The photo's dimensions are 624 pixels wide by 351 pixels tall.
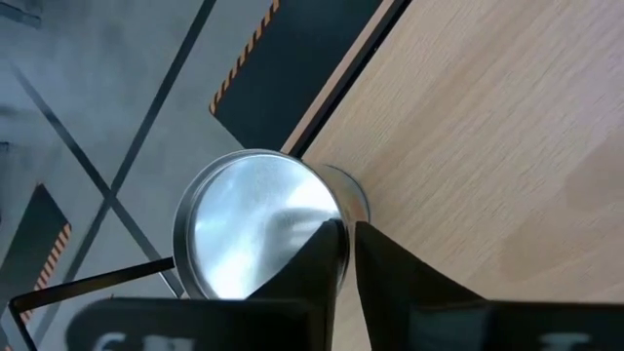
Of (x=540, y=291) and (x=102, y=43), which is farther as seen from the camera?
(x=102, y=43)

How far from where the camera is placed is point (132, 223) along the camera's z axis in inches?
59.34

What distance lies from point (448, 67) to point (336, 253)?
0.134 m

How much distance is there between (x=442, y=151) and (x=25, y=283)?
8.546ft

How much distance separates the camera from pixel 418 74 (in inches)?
6.98

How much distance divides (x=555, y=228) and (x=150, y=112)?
5.245 ft

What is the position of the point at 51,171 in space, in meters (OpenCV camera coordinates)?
(-1.518, -0.045, 1.796)

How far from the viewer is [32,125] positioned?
73.90 inches

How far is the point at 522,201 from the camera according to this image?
0.514 ft

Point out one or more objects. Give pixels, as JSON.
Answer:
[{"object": "silvery-topped can", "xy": [254, 229]}]

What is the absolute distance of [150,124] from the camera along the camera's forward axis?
1450mm

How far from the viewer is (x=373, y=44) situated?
190mm

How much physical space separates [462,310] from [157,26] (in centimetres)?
174.0

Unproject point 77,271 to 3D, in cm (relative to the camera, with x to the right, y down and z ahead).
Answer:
(-128.4, 50.1, 168.9)

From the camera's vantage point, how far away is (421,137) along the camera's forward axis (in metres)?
0.177

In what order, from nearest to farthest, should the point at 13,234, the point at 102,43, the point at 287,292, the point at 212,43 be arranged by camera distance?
the point at 287,292, the point at 212,43, the point at 102,43, the point at 13,234

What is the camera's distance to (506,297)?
0.522ft

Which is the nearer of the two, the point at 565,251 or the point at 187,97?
the point at 565,251
